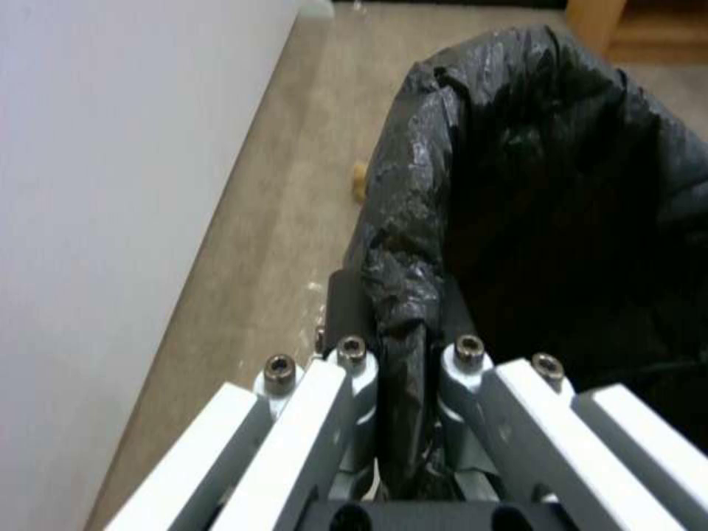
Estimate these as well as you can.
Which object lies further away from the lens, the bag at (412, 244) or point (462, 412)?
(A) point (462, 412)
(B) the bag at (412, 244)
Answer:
(B) the bag at (412, 244)
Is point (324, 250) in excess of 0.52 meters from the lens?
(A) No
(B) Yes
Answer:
(B) Yes
